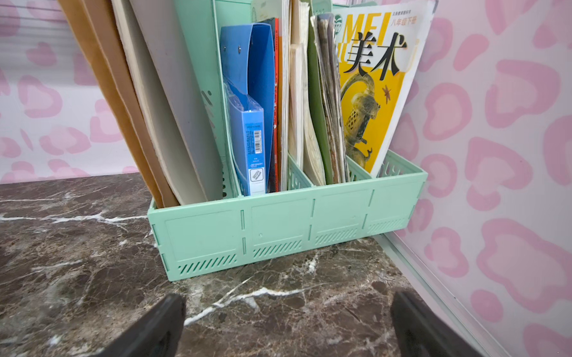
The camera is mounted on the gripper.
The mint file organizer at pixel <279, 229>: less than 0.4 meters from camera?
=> Yes.
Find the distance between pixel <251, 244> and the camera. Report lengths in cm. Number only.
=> 24.4
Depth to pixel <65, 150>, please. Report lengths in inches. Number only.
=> 15.9
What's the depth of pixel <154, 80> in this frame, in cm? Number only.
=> 19.2
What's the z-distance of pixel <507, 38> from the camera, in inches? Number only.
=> 9.2
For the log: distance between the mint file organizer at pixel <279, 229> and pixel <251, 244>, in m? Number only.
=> 0.036
